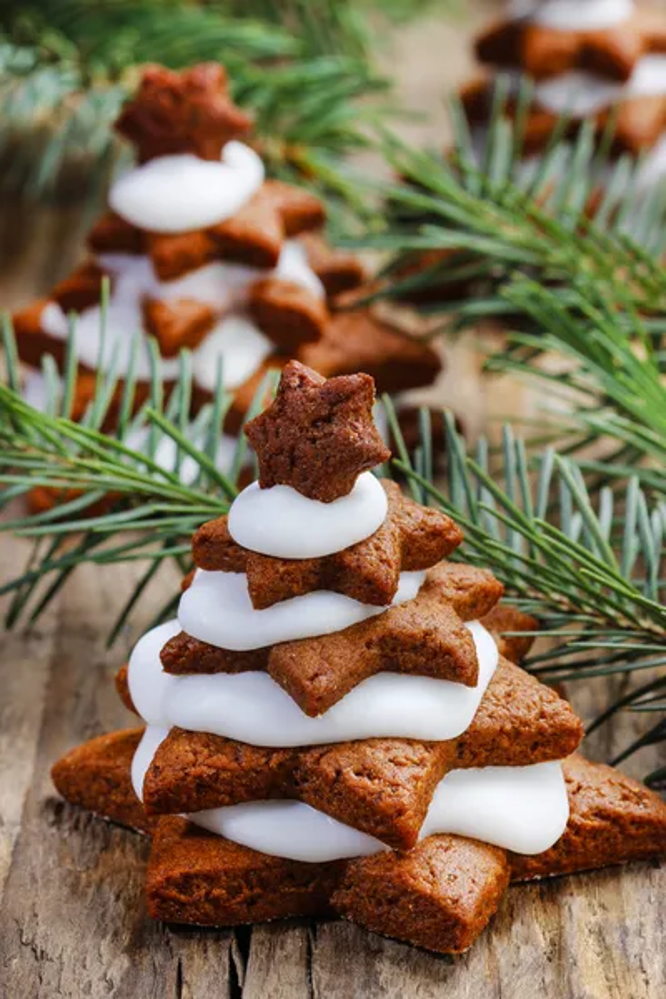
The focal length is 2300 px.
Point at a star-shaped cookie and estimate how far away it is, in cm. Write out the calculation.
Position in the image: (367, 763)
Endpoints: (144, 796), (580, 730)
Apparent size = sqrt((580 - 144)**2 + (796 - 730)**2) = 441 px
Actual size ~ 6.7 cm
Distance = focal length * actual size / apparent size = 2300 * 6.7 / 441 = 34.9 cm
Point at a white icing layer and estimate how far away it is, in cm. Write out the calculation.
Position in the image: (452, 810)
Endpoints: (195, 823), (568, 803)
Apparent size = sqrt((568 - 195)**2 + (823 - 803)**2) = 374 px
Actual size ~ 5.8 cm
Distance = focal length * actual size / apparent size = 2300 * 5.8 / 374 = 35.7 cm
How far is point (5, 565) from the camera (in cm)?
47.4
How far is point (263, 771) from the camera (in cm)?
34.9
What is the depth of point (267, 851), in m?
0.355
